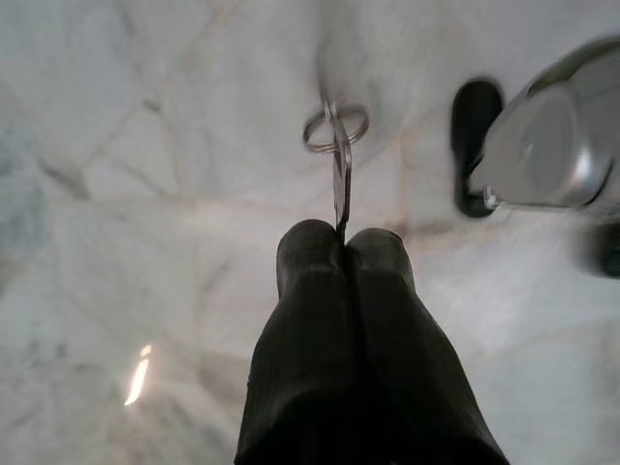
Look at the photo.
How far does the marble floor located at (146, 194) lie from the point of view of this shot? Reply in plain English.
=> 72.4 cm, roughly.
Any idea how far the marble floor located at (146, 194) is from the surface at (199, 191)? Reply in plain English.
=> I get 11.4 cm.
Estimate the real-world distance between the surface at (418, 304) and the surface at (15, 149). Reply in plain English.
=> That's roughly 96.8 cm.
As seen in the photo, which lies farther from the camera: the surface at (199, 191) or the surface at (298, 45)? Reply in plain English.
=> The surface at (199, 191).
Checking: how far is the surface at (280, 131) from the surface at (298, 45)? Reply in plain English.
=> 12.8 cm
Depth estimate for the surface at (280, 131), please. Reply in plain English.
=> It's roughly 62.0 cm from the lens.
